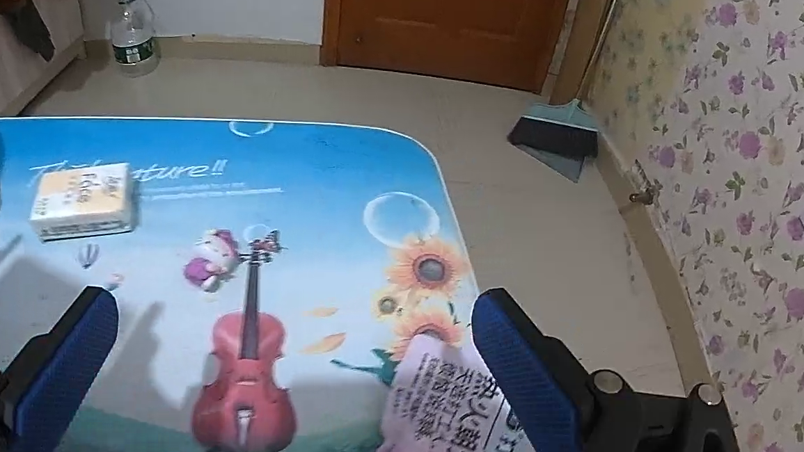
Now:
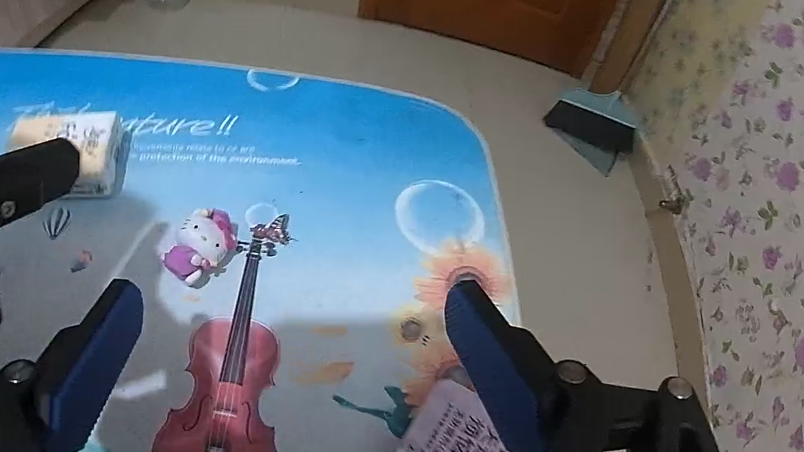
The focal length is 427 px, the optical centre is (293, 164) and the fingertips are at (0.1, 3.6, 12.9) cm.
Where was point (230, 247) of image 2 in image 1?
[235, 257]
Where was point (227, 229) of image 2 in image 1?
[232, 244]
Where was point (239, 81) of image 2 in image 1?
[223, 130]
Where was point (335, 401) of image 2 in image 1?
[333, 364]
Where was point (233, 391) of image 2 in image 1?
[251, 365]
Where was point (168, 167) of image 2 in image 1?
[177, 204]
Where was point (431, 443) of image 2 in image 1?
[415, 384]
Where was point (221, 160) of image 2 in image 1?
[219, 195]
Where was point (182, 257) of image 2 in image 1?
[199, 266]
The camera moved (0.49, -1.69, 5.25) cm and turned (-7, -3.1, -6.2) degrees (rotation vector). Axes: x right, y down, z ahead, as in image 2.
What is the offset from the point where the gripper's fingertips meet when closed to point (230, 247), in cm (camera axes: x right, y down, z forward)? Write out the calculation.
Same point in image 1: (235, 257)
Lens distortion: small
With the camera's turn undone = (235, 257) rotated by (7, 3.1, 6.2) degrees = (253, 198)
Shift in y = 198 - 247 = -49 px
Pixels from centre = 198 - 164 = 34 px
Depth = (focal length × move down - pixels from centre × move ahead) / shift = (427 × (-1.69) - 34 × 5.25) / (-49) = (-721.63 - 178.5) / (-49) = -900.13 / (-49) = 18.4 cm
Right of the camera = (x - centre x) × depth / focal length = (230 - 293) × 18.4 / 427 = -2.7 cm
Down from the camera = (y - centre y) × depth / focal length = (247 - 164) × 18.4 / 427 = 3.6 cm
Offset = (right, down, depth) - fingertips = (-2.7, 3.6, 18.4) - (0.1, 3.6, 12.9) = (-2.8, 0.0, 5.5) cm
Between the fingers? no
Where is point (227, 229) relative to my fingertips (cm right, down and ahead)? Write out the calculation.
Same point in image 1: (232, 244)
Lens distortion: small
With the camera's turn undone = (232, 244) rotated by (7, 3.1, 6.2) degrees = (251, 185)
Shift in y = 185 - 229 = -44 px
Pixels from centre = 185 - 164 = 21 px
Depth = (focal length × move down - pixels from centre × move ahead) / shift = (427 × (-1.69) - 21 × 5.25) / (-44) = (-721.63 - 110.25) / (-44) = -831.88 / (-44) = 18.9 cm
Right of the camera = (x - centre x) × depth / focal length = (227 - 293) × 18.9 / 427 = -2.9 cm
Down from the camera = (y - centre y) × depth / focal length = (229 - 164) × 18.9 / 427 = 2.9 cm
Offset = (right, down, depth) - fingertips = (-2.9, 2.9, 18.9) - (0.1, 3.6, 12.9) = (-3.0, -0.7, 6.0) cm
Between the fingers? no
